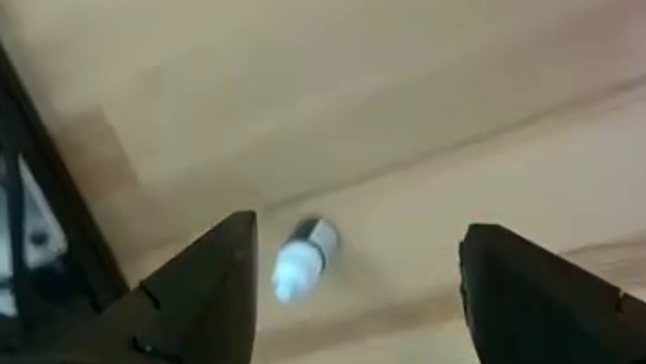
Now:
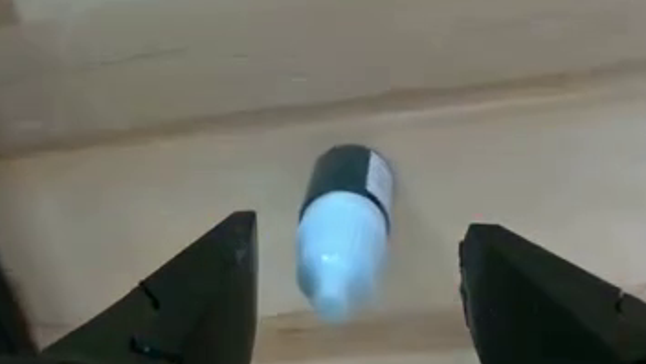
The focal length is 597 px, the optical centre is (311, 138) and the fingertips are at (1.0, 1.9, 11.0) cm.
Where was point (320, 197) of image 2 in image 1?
[285, 247]
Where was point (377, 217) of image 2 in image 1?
[318, 258]
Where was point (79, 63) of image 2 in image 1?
[171, 199]
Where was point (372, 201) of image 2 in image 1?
[315, 247]
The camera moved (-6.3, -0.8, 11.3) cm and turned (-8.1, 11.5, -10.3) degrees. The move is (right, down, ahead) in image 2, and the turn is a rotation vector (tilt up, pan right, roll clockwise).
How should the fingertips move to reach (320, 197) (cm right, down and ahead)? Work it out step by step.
In image 1: (285, 247)
Lens distortion: small
With the camera's turn undone = (285, 247) rotated by (8.1, -11.5, 10.3) degrees = (152, 146)
Shift in x = 152 - 320 = -168 px
Pixels from centre = 152 - 311 = -159 px
Depth = (focal length · move right - pixels from centre · move ahead) / shift = (597 · (-6.3) - (-159) · 11.3) / (-168) = (-3761.1 - (-1796.7)) / (-168) = -1964.4 / (-168) = 11.7 cm
Right of the camera = (x - centre x) · depth / focal length = (320 - 311) · 11.7 / 597 = 0.2 cm
Down from the camera = (y - centre y) · depth / focal length = (197 - 138) · 11.7 / 597 = 1.2 cm
From the fingertips = (right, down, depth) - fingertips = (0.2, 1.2, 11.7) - (1.0, 1.9, 11.0) = (-0.8, -0.7, 0.7) cm
Would closing now pinch that exact spot? maybe
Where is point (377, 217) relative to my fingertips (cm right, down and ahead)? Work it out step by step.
In image 1: (318, 258)
Lens distortion: small
With the camera's turn undone = (318, 258) rotated by (8.1, -11.5, 10.3) degrees = (184, 162)
Shift in x = 184 - 377 = -193 px
Pixels from centre = 184 - 311 = -127 px
Depth = (focal length · move right - pixels from centre · move ahead) / shift = (597 · (-6.3) - (-127) · 11.3) / (-193) = (-3761.1 - (-1435.1)) / (-193) = -2326 / (-193) = 12.1 cm
Right of the camera = (x - centre x) · depth / focal length = (377 - 311) · 12.1 / 597 = 1.3 cm
Down from the camera = (y - centre y) · depth / focal length = (217 - 138) · 12.1 / 597 = 1.6 cm
From the fingertips = (right, down, depth) - fingertips = (1.3, 1.6, 12.1) - (1.0, 1.9, 11.0) = (0.3, -0.3, 1.1) cm
Would closing now pinch that exact spot? maybe
